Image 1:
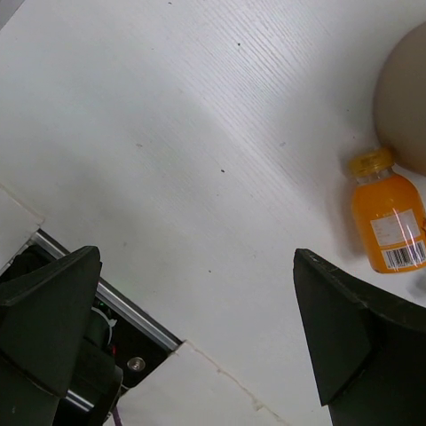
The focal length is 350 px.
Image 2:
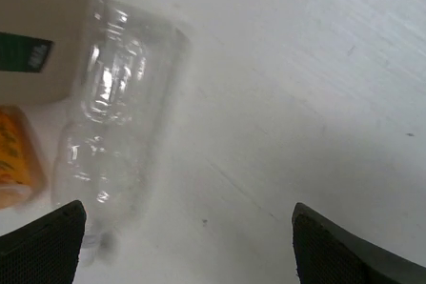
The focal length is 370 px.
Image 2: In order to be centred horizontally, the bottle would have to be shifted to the right.
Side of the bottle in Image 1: right.
